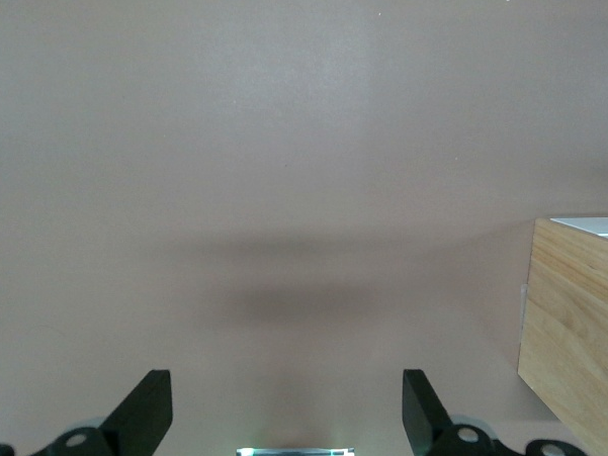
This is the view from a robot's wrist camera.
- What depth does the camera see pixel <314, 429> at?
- 635 millimetres
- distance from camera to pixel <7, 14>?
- 499 millimetres
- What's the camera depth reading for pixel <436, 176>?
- 543 millimetres
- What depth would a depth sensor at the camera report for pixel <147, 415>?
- 131 millimetres
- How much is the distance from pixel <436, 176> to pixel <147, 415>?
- 494 millimetres
